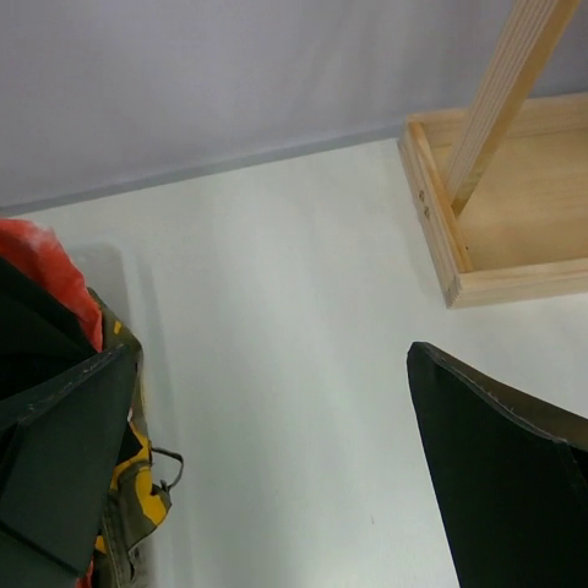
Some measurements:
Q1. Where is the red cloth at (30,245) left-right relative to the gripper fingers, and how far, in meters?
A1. 0.160 meters left

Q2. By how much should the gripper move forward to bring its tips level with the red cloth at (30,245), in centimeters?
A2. approximately 14.7 centimeters

